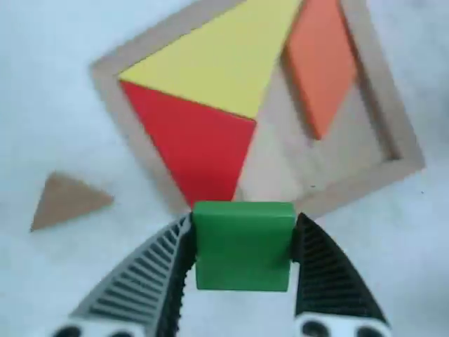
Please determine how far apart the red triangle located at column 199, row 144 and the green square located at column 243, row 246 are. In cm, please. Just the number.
5.8
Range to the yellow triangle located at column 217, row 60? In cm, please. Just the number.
14.5
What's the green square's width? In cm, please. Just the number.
3.6
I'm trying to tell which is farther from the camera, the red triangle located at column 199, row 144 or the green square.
red triangle
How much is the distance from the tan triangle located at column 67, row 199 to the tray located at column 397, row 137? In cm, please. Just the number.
16.9
